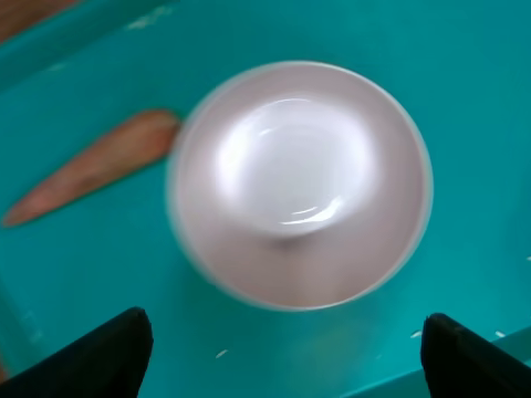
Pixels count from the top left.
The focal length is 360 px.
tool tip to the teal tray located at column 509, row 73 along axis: 14.1 cm
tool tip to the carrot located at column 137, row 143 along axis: 11.1 cm
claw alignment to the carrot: 7.8 cm to the left, 1.6 cm up
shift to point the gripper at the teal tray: 12.6 cm to the right, 4.8 cm up
